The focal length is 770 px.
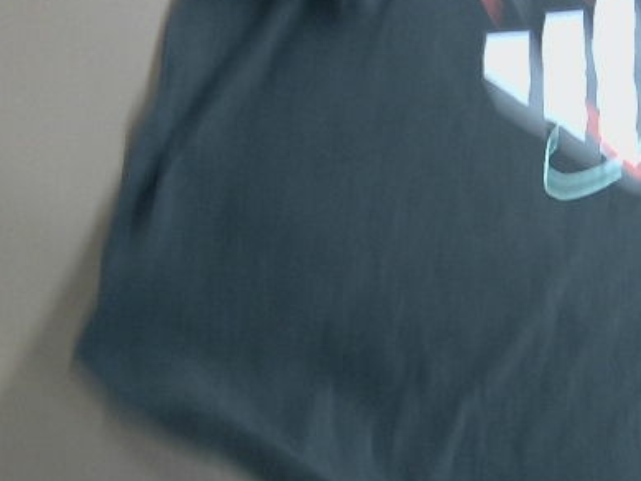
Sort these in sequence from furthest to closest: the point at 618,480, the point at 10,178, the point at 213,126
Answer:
1. the point at 618,480
2. the point at 213,126
3. the point at 10,178

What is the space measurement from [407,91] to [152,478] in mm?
235

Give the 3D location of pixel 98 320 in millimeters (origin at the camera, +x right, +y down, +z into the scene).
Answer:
(-95, 34, 338)

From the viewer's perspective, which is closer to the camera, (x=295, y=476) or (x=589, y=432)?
(x=295, y=476)

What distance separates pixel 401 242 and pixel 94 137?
6.45 inches

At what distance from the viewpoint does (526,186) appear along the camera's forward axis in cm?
45.6

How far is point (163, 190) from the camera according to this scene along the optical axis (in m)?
0.353

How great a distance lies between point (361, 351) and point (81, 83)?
0.185 meters

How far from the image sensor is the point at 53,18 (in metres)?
0.334

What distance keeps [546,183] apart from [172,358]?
251 millimetres

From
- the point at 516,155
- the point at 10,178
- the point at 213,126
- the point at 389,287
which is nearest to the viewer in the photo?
the point at 10,178

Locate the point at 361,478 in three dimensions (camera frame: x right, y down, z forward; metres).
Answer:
(0.021, 0.123, 0.393)

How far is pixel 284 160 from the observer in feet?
1.249

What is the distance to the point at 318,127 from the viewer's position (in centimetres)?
39.1

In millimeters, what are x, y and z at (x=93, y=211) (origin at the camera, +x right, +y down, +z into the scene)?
(-97, -12, 338)

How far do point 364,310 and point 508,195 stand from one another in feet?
0.393

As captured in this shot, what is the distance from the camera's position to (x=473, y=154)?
437 mm

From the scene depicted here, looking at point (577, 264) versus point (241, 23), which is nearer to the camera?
point (241, 23)

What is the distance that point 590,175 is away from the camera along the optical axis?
483mm

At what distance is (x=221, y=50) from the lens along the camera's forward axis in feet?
1.201

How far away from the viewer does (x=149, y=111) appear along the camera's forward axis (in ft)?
1.149

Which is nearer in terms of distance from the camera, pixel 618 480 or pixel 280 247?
pixel 280 247

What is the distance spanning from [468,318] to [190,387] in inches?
6.47
